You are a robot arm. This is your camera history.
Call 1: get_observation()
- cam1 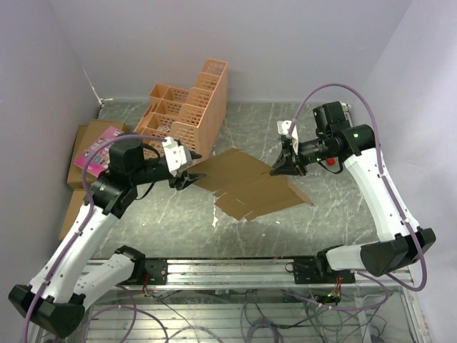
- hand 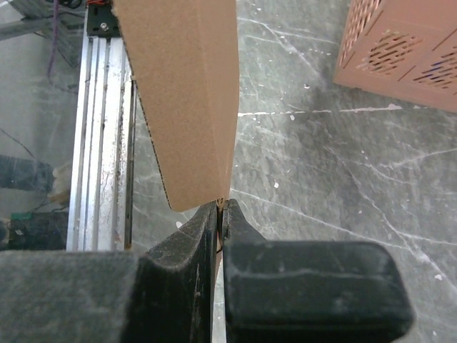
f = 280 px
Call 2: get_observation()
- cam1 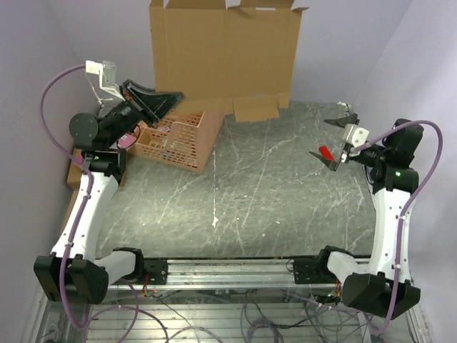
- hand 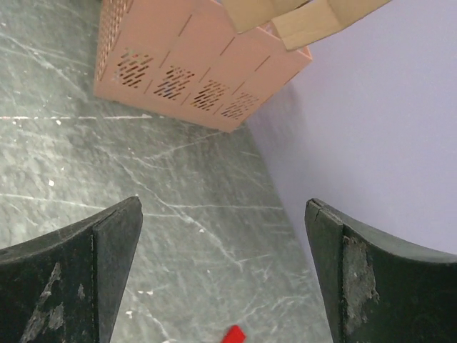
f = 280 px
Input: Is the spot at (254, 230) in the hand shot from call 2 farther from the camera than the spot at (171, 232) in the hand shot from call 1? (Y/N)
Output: Y
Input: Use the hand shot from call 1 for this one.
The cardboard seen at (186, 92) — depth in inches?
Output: 3.8
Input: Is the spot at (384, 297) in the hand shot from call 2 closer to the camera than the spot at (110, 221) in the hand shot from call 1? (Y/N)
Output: Y
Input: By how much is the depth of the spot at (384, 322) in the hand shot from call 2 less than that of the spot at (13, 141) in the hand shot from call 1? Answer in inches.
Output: 15.1
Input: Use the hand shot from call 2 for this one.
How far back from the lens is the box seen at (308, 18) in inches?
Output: 7.2
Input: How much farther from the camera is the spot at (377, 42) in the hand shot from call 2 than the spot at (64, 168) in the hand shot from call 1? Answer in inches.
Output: 3.5
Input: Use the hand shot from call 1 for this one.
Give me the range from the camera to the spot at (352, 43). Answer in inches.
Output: 15.6
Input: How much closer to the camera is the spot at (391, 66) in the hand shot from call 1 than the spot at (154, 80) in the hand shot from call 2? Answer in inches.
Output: 5.5
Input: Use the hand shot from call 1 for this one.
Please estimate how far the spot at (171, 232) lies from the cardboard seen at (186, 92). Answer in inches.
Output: 14.1
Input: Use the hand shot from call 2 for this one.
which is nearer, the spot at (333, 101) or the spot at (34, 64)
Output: spot at (34, 64)
